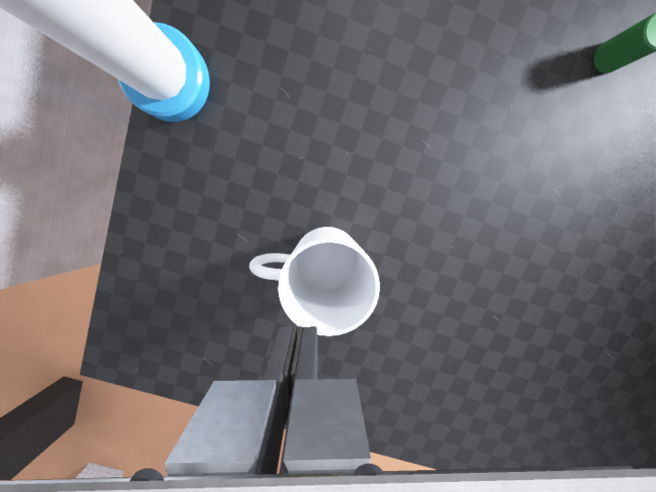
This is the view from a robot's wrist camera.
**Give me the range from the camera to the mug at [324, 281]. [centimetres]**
30.8 cm

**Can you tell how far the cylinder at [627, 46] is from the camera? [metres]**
0.246 m

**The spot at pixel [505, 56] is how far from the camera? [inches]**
10.8 in

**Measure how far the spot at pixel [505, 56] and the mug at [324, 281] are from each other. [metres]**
0.336 m

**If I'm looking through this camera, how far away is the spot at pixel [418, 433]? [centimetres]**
35.2 cm

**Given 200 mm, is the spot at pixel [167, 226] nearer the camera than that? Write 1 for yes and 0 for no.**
0

